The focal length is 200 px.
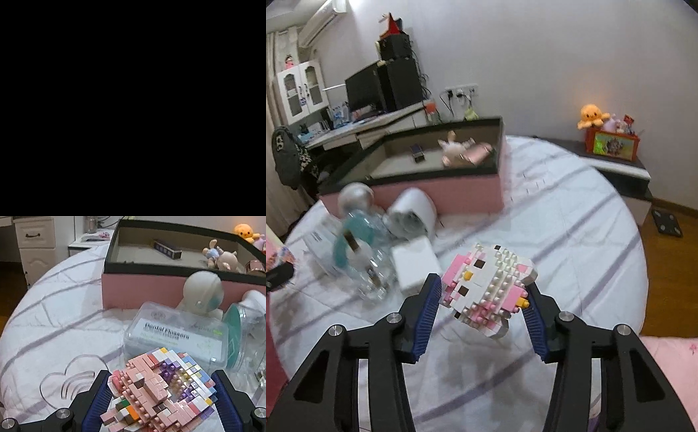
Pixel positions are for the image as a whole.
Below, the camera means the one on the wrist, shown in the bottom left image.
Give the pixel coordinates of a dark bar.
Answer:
(167, 250)

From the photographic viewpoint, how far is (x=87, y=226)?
1308 millimetres

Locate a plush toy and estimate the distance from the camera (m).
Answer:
(218, 258), 0.315 m

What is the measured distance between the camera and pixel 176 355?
0.372 feet

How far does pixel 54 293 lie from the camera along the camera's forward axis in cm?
25.5

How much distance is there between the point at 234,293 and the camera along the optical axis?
0.743ft

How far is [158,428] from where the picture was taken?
8.4cm

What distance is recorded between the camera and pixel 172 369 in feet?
0.35

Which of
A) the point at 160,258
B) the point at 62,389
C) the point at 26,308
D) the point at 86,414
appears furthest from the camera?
the point at 160,258

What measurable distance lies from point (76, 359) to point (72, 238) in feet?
4.05

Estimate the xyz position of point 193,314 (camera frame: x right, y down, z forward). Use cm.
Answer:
(5.9, -1.0, 19.0)

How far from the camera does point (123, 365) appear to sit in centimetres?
17.7

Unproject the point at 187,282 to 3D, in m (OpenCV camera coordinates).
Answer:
(0.054, -0.042, 0.193)

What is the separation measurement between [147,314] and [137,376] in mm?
92

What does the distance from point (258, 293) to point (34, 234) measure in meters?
1.18

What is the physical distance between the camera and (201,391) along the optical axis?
0.314 feet

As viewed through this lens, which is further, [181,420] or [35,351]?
[35,351]

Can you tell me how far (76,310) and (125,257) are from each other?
0.17 m

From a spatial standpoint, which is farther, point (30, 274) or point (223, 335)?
point (30, 274)

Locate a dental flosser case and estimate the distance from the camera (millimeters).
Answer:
[174, 336], 165 millimeters
